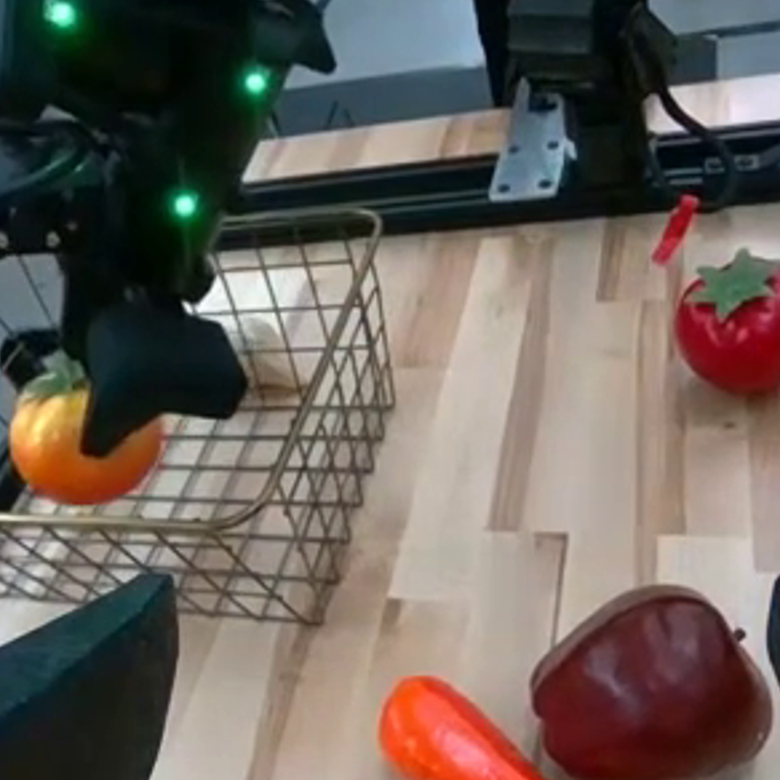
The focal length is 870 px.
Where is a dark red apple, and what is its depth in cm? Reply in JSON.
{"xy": [645, 687], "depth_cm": 30.6}
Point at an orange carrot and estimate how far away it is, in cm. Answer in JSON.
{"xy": [450, 749], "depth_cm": 34.1}
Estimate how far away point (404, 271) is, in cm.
63.1
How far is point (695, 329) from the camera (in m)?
0.450
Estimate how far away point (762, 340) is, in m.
0.433
